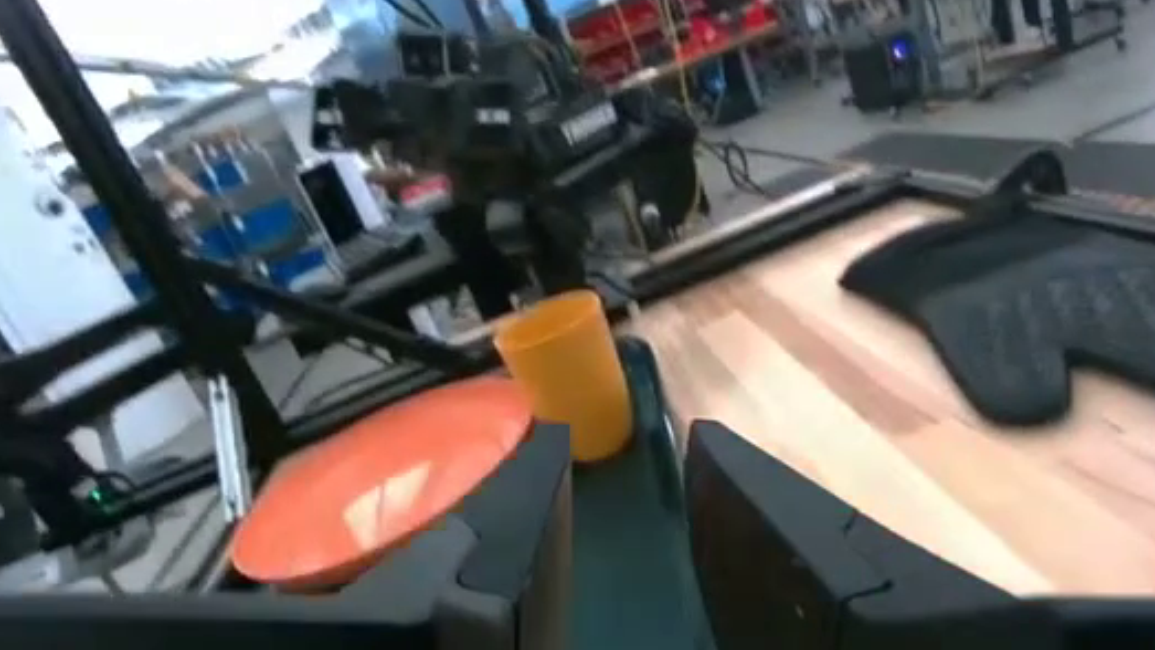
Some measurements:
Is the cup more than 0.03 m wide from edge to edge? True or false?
true
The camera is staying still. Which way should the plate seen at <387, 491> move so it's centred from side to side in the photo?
right
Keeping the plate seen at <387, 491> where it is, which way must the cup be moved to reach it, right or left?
left
